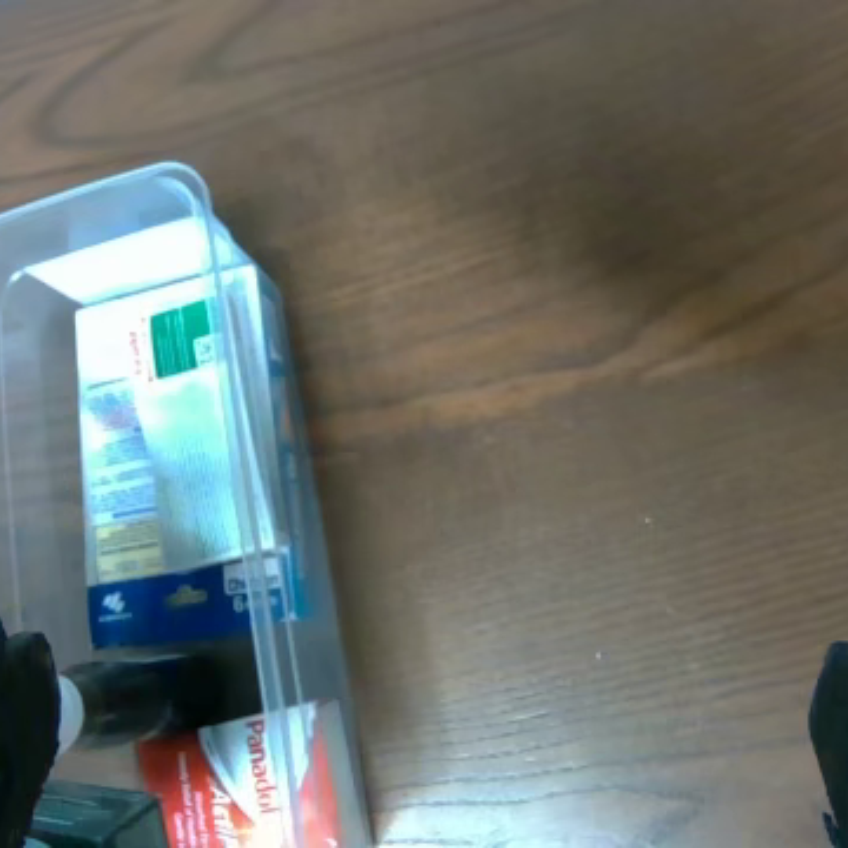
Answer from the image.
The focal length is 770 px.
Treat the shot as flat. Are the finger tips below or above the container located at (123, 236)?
Below.
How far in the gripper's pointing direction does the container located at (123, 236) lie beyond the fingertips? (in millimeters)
About 275 mm.
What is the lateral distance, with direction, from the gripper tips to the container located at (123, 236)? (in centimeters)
Left 14.2 cm.
